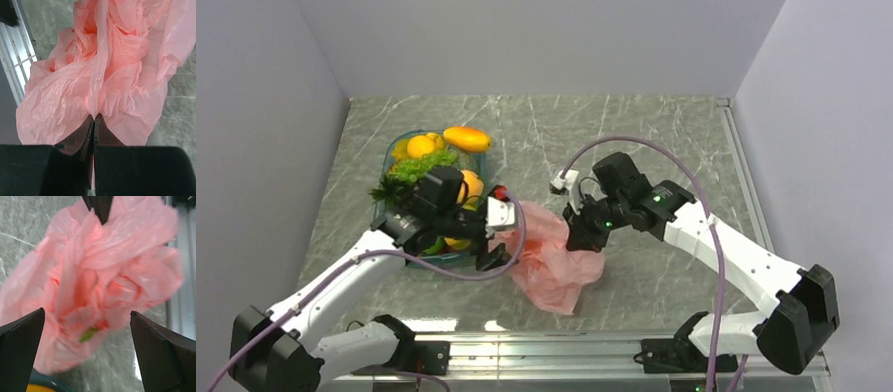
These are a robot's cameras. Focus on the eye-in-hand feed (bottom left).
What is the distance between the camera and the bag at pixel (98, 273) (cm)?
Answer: Approximately 18.3 centimeters.
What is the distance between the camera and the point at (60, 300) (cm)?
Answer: Approximately 17.2 centimeters.
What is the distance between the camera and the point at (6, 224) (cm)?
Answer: Approximately 37.1 centimeters.
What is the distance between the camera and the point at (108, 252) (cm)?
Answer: Approximately 16.3 centimeters.
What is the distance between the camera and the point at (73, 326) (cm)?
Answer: Approximately 18.5 centimeters.
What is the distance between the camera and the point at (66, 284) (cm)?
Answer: Approximately 17.0 centimeters.
